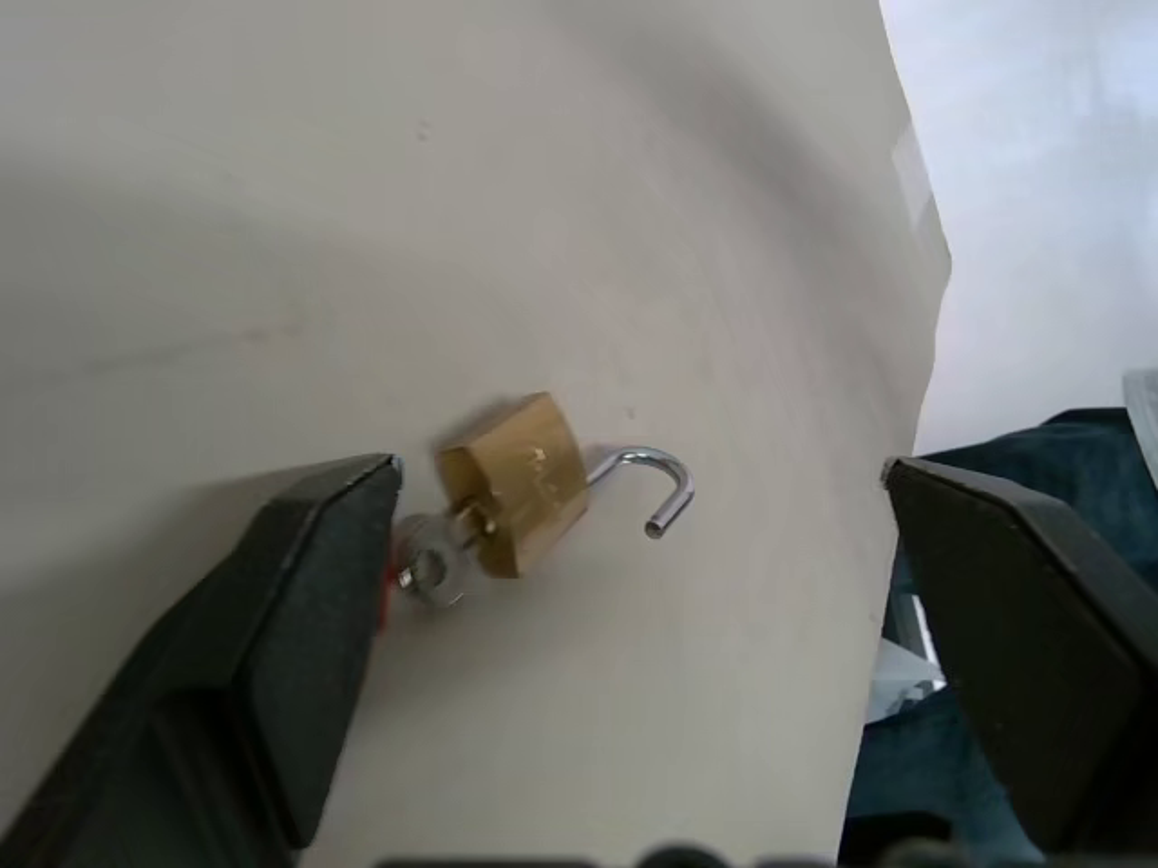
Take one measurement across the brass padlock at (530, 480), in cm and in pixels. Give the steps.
Actual size ≈ 2.4 cm
Endpoints: (507, 408), (551, 546)
Size in the image = √((551 - 507)² + (546 - 408)²) = 145 px
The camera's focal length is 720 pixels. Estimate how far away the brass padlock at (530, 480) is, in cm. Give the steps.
Distance = focal length · actual size / size in the image = 720 · 2.4 / 145 = 11.9 cm
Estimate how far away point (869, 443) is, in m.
0.290
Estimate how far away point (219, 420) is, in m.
0.084
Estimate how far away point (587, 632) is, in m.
0.129
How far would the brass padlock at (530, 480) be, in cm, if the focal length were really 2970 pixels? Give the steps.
Distance = focal length · actual size / size in the image = 2970 · 2.4 / 145 = 49.2 cm
